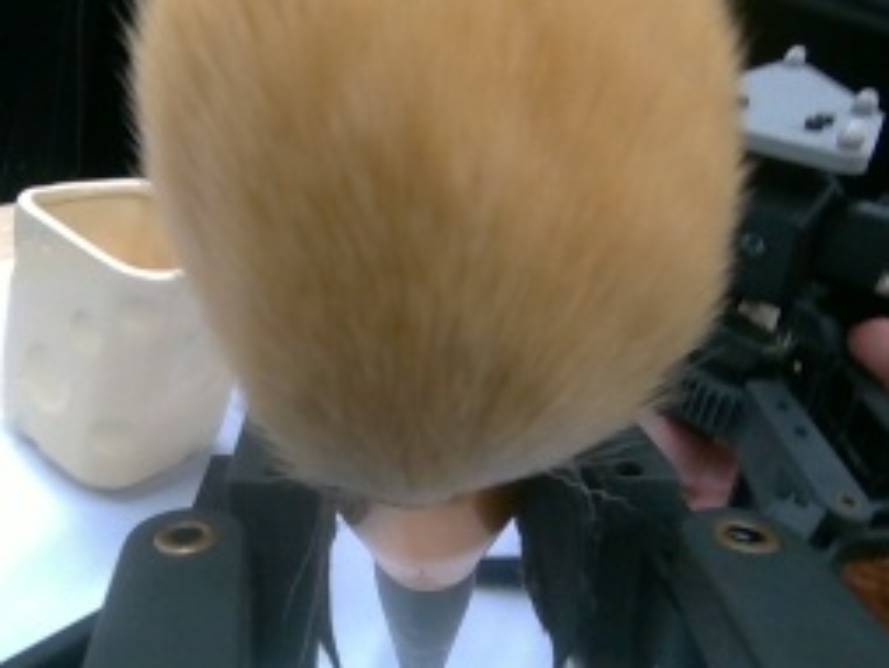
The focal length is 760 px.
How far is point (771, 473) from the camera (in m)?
0.182
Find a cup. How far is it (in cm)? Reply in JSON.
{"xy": [117, 368], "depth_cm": 28.8}
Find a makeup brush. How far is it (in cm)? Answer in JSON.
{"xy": [439, 131], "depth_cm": 5.1}
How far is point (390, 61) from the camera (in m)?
0.049
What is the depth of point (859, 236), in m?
0.193
